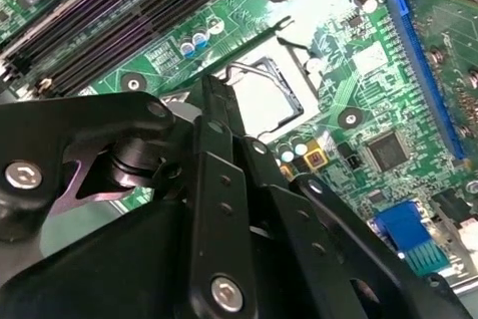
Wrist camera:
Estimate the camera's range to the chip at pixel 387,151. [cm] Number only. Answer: 20.2
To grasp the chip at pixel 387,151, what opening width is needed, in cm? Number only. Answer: 1.6
